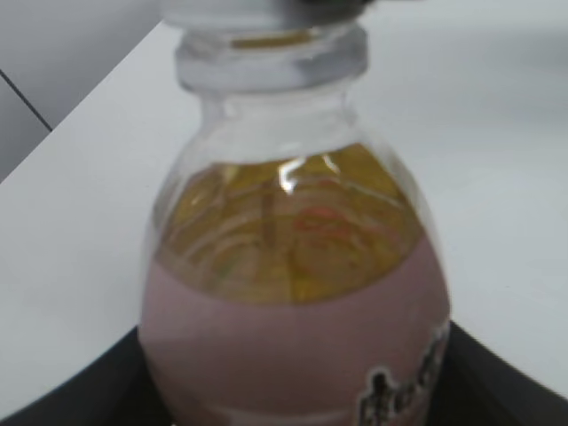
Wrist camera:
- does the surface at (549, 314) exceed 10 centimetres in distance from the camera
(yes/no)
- Yes.
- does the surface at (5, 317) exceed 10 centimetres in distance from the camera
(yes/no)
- Yes.
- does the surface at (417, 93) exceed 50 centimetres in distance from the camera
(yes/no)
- No.
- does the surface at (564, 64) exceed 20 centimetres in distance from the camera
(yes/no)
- Yes.
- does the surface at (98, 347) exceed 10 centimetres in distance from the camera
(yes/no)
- Yes.
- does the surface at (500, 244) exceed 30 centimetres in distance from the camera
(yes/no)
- No.
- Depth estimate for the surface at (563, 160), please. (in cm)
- 27.8 centimetres.
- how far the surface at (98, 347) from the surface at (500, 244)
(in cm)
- 25.0 centimetres.
